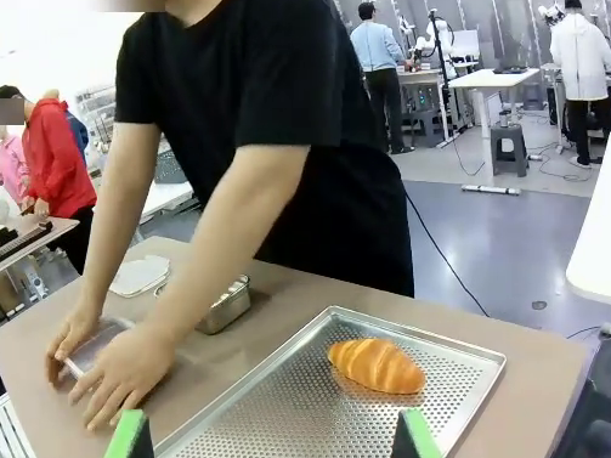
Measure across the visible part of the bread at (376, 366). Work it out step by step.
Real size ≈ 6.3 cm
Endpoints: (372, 388), (382, 340)
Apparent size = sqrt((382 - 372)^2 + (388 - 340)^2) = 49 px
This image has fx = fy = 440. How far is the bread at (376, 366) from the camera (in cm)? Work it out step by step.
Distance = focal length * real size / apparent size = 440 * 6.3 / 49 = 56.6 cm
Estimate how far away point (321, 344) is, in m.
0.66
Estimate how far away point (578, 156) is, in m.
3.08
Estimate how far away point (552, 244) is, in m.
2.24
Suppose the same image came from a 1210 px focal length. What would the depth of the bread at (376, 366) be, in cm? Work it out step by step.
Distance = focal length * real size / apparent size = 1210 * 6.3 / 49 = 155.6 cm
